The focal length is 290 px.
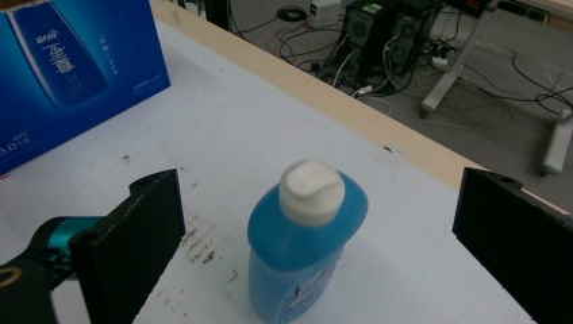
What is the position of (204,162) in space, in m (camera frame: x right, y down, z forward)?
(-0.105, 0.000, 0.383)

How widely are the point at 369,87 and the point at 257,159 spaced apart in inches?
51.36

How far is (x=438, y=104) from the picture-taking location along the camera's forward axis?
1572 millimetres

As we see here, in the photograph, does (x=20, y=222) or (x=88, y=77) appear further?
(x=88, y=77)

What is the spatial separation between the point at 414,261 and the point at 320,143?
190mm

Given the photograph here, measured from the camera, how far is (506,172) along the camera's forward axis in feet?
4.32

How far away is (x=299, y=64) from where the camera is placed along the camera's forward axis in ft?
5.73

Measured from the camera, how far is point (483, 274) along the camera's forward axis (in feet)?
1.03

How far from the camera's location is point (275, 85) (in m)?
0.51

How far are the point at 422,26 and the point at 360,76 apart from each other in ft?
1.28

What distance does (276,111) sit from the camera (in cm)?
45.3

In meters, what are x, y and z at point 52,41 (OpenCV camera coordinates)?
(-0.252, -0.131, 0.314)

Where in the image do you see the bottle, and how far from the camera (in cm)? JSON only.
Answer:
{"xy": [304, 249], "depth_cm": 14.9}

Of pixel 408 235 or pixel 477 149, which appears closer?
pixel 408 235

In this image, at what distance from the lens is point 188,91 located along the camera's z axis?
0.47 meters

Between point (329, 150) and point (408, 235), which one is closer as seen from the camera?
point (408, 235)

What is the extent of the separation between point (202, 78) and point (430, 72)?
5.494ft

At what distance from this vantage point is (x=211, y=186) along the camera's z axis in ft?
1.18
